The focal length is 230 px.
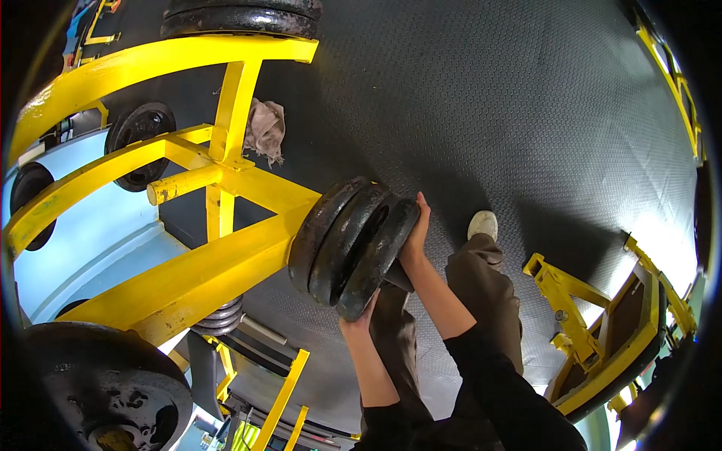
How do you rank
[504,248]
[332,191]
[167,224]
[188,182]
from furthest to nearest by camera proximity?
[167,224] > [504,248] > [188,182] > [332,191]

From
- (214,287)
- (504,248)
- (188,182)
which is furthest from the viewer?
(504,248)

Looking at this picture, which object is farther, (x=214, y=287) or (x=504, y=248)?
(x=504, y=248)

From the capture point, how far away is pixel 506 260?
29.11 inches

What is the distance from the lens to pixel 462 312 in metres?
0.313

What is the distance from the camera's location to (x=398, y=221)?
329mm

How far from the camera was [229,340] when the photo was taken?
1332 mm

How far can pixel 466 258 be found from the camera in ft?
1.841

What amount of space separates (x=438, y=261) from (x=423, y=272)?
0.492 meters

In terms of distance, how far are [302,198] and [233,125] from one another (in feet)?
0.824

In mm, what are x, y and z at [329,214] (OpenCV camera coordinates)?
(-43, -7, 336)

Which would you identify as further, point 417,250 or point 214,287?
point 417,250

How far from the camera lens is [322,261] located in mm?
328

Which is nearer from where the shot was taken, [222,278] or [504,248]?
[222,278]

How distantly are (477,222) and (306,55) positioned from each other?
0.773 m

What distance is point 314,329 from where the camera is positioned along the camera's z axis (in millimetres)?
1112

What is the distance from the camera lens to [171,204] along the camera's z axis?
50.19 inches

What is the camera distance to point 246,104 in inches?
18.05

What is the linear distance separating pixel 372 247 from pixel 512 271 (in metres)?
0.749

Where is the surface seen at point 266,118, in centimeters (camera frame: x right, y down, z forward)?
(-32.0, -34.6, 69.9)

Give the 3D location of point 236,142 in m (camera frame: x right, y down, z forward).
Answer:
(-0.306, -0.192, 0.499)

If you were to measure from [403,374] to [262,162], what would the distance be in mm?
805

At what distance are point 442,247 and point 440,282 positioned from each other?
0.465m
